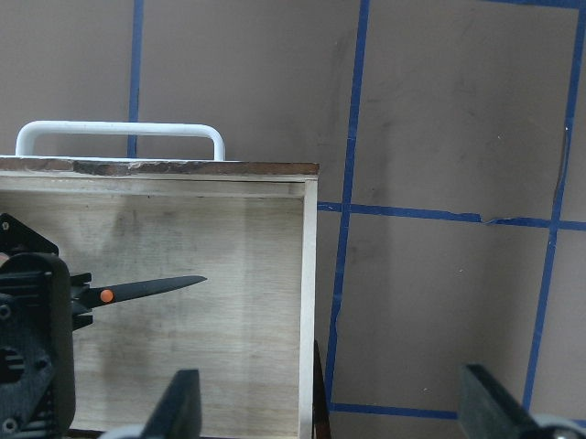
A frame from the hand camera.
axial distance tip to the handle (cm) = 19
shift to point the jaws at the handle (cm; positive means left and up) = (22, 11)
